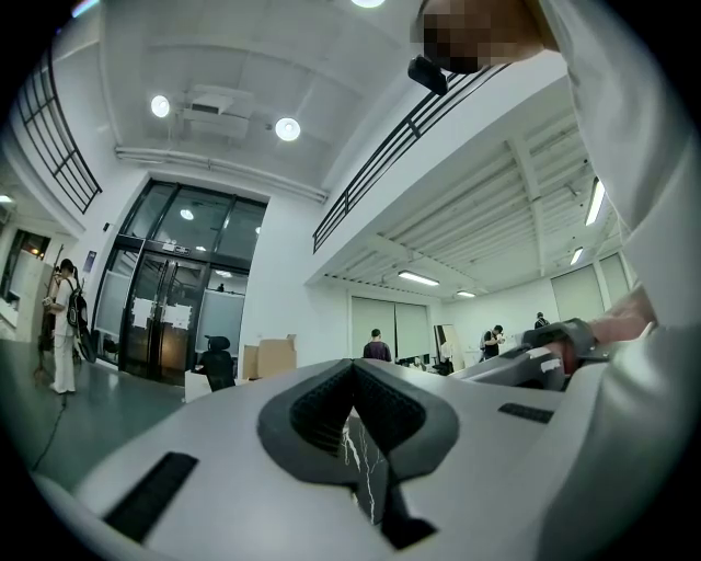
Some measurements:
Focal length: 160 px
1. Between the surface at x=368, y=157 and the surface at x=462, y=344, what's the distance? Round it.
675 centimetres
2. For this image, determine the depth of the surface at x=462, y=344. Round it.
541 centimetres
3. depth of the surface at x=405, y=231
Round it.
236 centimetres
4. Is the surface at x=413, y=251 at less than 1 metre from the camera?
No
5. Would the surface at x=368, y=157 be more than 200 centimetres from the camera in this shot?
Yes
